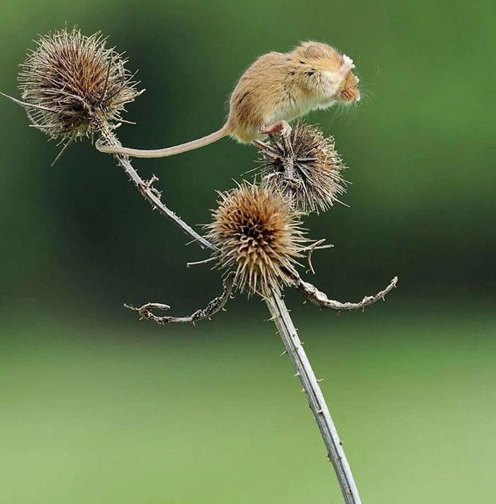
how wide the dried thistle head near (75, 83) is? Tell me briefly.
About 0.043 metres, judging by the image.
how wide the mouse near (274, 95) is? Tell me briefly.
About 0.028 metres, judging by the image.
